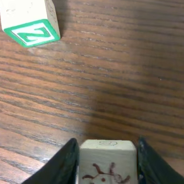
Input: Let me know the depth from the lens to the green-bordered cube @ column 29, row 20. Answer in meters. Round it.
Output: 0.10 m
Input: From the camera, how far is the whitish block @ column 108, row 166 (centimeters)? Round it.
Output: 8 cm
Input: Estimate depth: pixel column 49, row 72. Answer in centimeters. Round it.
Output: 13 cm
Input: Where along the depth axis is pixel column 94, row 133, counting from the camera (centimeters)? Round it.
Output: 12 cm
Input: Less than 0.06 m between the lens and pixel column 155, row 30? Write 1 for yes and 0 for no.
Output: 0
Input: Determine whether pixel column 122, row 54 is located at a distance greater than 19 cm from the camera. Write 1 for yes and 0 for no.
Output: 0
